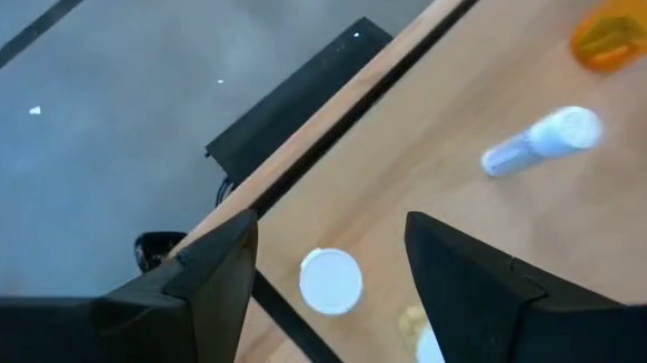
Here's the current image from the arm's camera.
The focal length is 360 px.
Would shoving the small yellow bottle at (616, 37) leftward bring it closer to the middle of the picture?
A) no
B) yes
B)

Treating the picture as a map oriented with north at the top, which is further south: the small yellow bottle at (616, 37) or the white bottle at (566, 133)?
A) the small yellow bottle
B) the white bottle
B)

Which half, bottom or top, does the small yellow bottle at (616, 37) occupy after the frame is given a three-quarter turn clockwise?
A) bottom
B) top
B)

